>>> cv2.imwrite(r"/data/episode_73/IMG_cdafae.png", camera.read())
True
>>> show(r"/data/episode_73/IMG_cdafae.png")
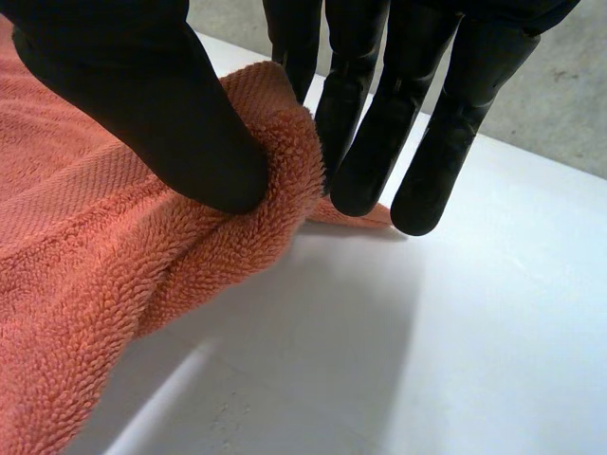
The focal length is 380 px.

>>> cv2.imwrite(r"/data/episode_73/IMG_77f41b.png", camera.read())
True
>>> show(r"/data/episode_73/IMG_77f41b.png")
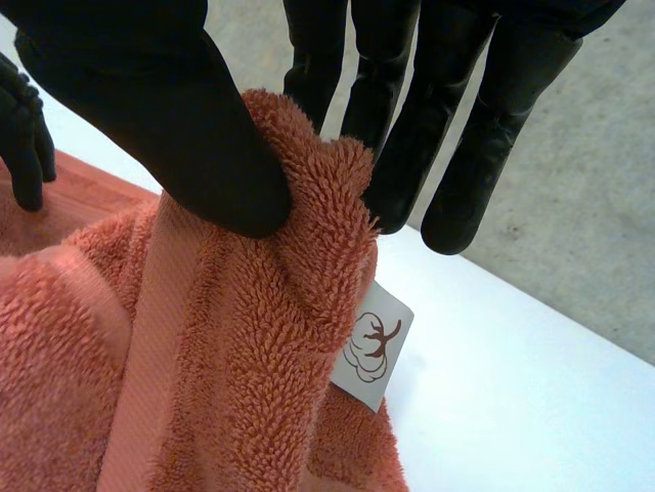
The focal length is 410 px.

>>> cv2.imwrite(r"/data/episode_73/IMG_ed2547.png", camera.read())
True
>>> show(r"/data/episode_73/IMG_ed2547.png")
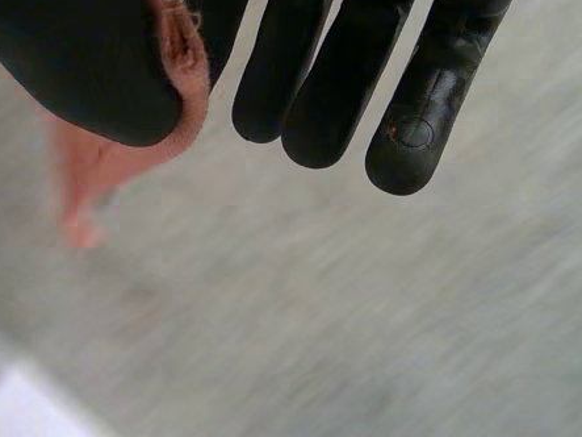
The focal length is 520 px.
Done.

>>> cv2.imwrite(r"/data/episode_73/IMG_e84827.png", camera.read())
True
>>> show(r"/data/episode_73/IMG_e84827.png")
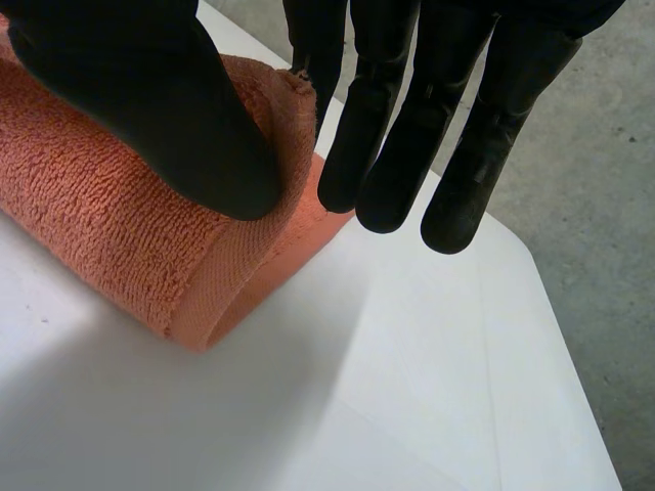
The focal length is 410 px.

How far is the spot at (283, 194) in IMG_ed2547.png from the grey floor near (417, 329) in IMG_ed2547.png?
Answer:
Around 0.24 meters, point to point.
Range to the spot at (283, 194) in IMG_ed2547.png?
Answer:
The spot at (283, 194) in IMG_ed2547.png sits about 0.62 meters away.
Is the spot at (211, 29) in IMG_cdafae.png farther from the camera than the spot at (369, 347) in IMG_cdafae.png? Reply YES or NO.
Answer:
YES
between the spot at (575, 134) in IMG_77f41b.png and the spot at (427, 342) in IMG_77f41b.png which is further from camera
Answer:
That's the spot at (575, 134) in IMG_77f41b.png.
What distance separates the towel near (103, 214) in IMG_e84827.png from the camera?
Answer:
The camera is 0.13 meters from the towel near (103, 214) in IMG_e84827.png.
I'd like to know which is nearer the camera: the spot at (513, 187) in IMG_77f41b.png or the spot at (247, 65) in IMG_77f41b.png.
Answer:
Closer: the spot at (513, 187) in IMG_77f41b.png
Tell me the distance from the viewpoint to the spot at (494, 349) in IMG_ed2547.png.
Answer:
I'd estimate 0.68 meters.
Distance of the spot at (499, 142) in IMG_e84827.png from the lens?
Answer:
About 0.11 meters from the camera.
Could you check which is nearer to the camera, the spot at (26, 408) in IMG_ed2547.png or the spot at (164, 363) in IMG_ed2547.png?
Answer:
The spot at (26, 408) in IMG_ed2547.png is nearer the lens.
